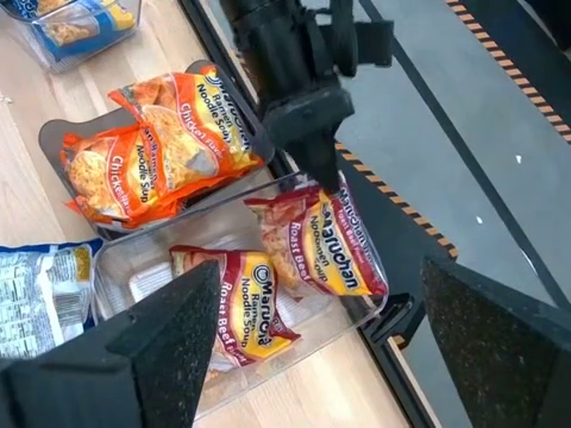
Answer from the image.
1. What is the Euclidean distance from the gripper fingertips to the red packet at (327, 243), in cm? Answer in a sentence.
The distance separating the red packet at (327, 243) from the fingertips is 23.2cm.
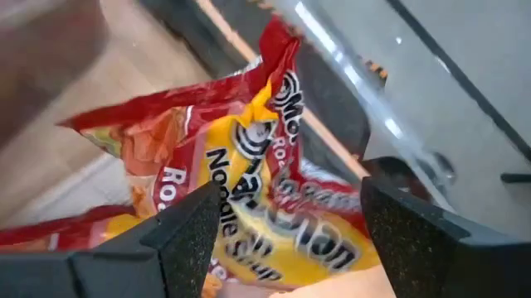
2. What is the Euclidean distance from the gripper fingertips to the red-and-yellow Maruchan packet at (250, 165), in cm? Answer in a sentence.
The distance separating the red-and-yellow Maruchan packet at (250, 165) from the fingertips is 2.0cm.
